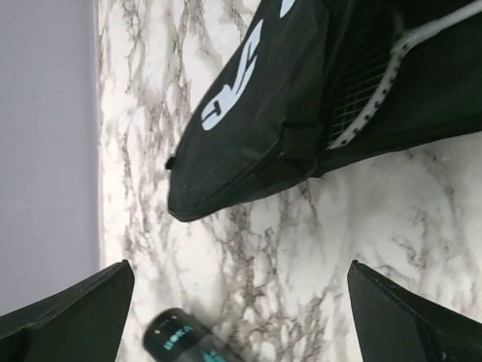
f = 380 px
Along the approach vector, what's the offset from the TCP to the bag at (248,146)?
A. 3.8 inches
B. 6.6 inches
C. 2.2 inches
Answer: A
